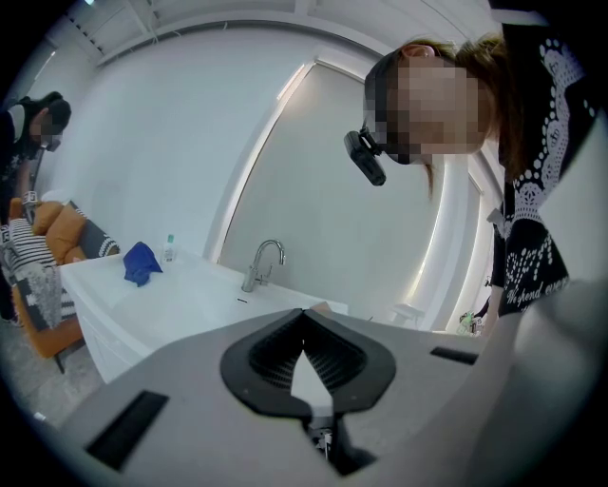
Prompt: camera to the faucet at x=250, y=279 distance pls
Answer in cm. A rough figure will do. Answer in a sentence.
Response: The camera's distance to the faucet at x=250, y=279 comes out to 58 centimeters.

Prompt: At what distance from the camera does point x=182, y=145 appear in cm? A rough figure will do. Answer in a sentence.
Response: Seen from the camera, point x=182, y=145 lies at a depth of 55 centimeters.

Prompt: delta depth point x=327, y=111 vs point x=200, y=195 in cm? A rough figure will do. Answer in a sentence.
Response: The depth of point x=327, y=111 minus the depth of point x=200, y=195 comes out to 22 centimeters.

Prompt: Not the pixel distance, the real one: how far is point x=200, y=195 from point x=305, y=207 in cm? A rough figure will do. Tell me briefly.
Response: The Euclidean distance from point x=200, y=195 to point x=305, y=207 measures 57 centimeters.

Prompt: Which is nearer to the camera, would you say: point x=199, y=199 or point x=329, y=178? Answer in a sentence.
Response: Of point x=199, y=199 and point x=329, y=178, the one in front from the camera's view is point x=199, y=199.

Prompt: What is the depth value of point x=337, y=163 in cm? A rough figure will do. Tell me briefly.
Response: From the lens, point x=337, y=163 is about 85 centimeters away.

Prompt: How far from the camera would you say point x=305, y=207 is in cm? A rough figure will do. Tell me briefly.
Response: The image puts point x=305, y=207 at a depth of 85 centimeters.

